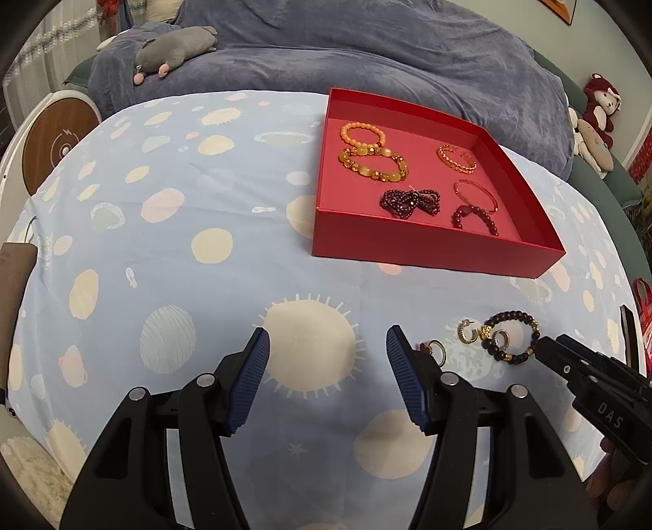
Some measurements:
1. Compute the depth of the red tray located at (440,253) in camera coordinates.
171 millimetres
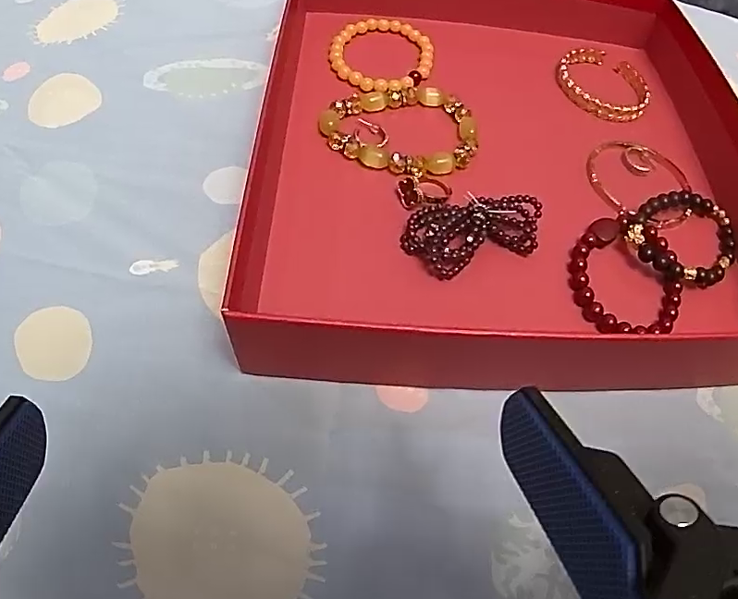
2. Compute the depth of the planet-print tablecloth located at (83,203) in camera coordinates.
236 millimetres
